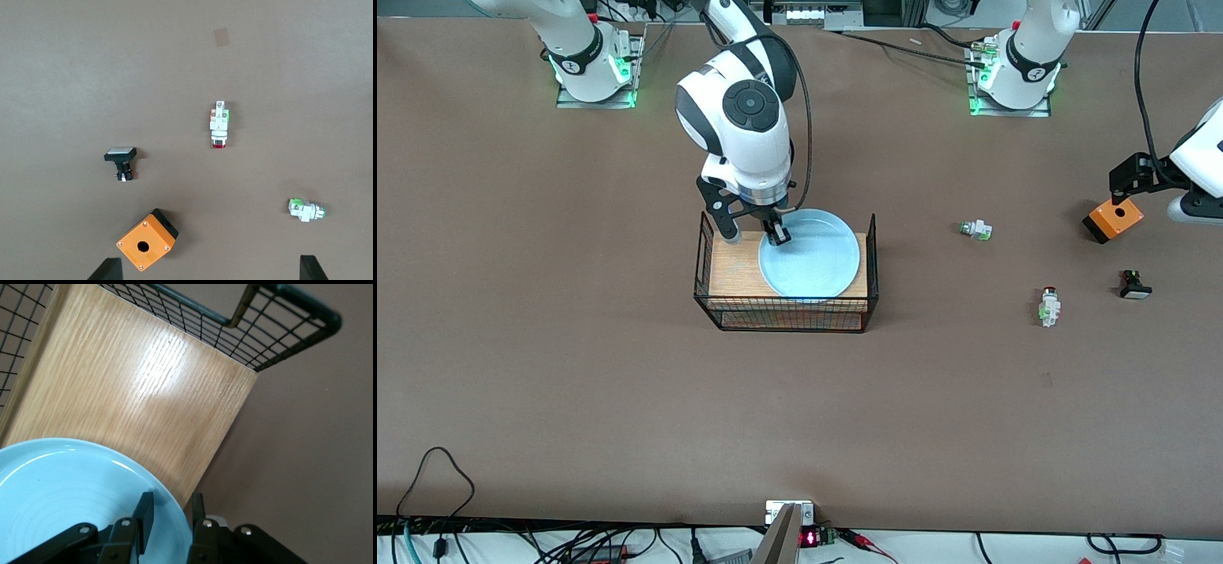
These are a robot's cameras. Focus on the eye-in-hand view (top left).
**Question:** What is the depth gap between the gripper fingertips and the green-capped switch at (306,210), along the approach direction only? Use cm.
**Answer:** 36.9 cm.

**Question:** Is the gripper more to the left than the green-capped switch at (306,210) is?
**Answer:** Yes.

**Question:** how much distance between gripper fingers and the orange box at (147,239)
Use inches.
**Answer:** 16.3 in.

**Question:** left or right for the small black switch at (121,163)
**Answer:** Left.

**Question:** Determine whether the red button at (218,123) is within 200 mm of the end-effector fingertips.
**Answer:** No.

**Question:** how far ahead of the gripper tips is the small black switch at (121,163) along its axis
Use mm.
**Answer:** 393 mm.

